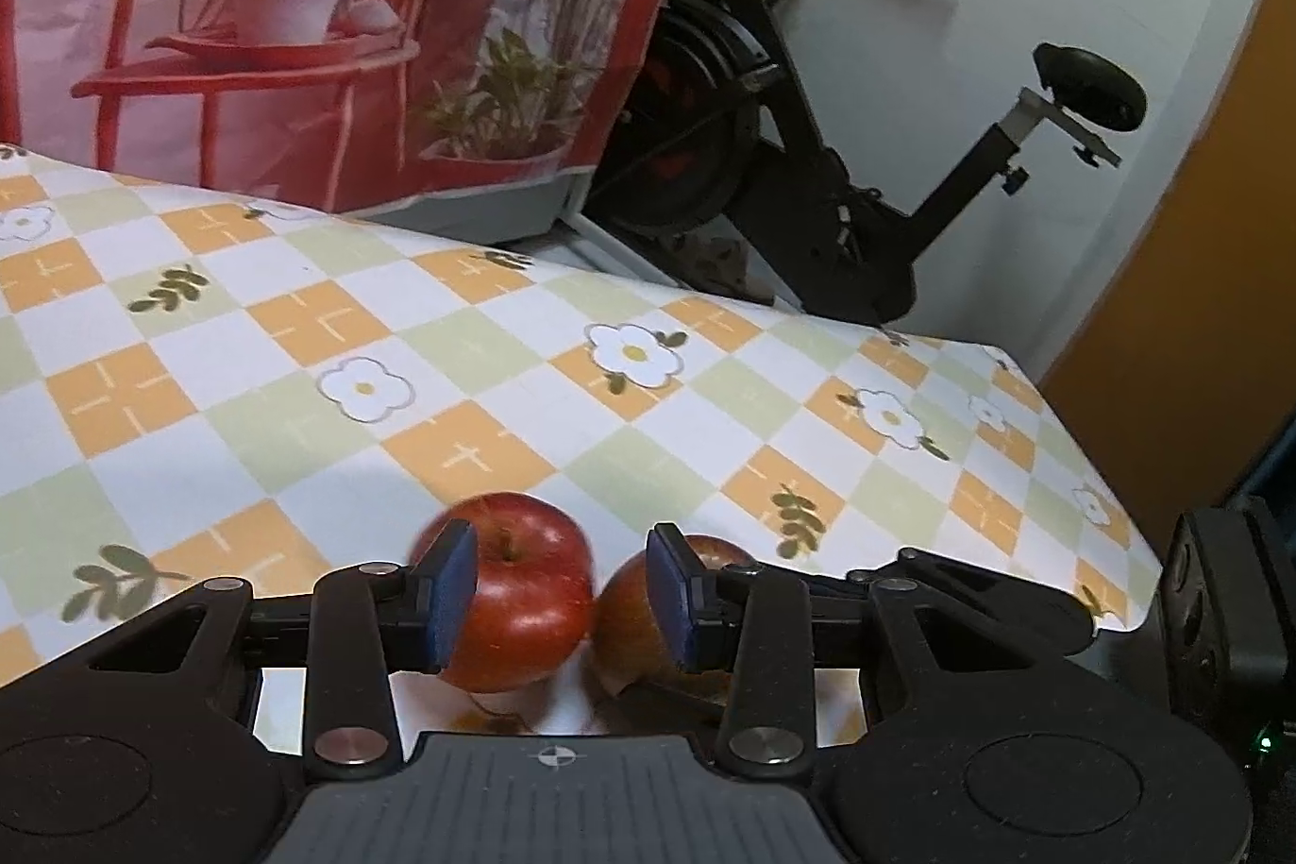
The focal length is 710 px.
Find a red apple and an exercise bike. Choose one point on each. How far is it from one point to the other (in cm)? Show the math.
Red apple: pixel (532, 604), depth ≈ 19.6 cm
Exercise bike: pixel (690, 157), depth ≈ 131.1 cm
Gap across the image ≈ 55.0 cm
Depth gap = 131.1 - 19.6 = 111.5 cm
Total distance = √(gap across the image² + depth gap²) = √(55.0² + 111.5²) = 124.3 cm
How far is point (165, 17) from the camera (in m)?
0.578
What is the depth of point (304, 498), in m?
0.261
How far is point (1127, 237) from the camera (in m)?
1.019
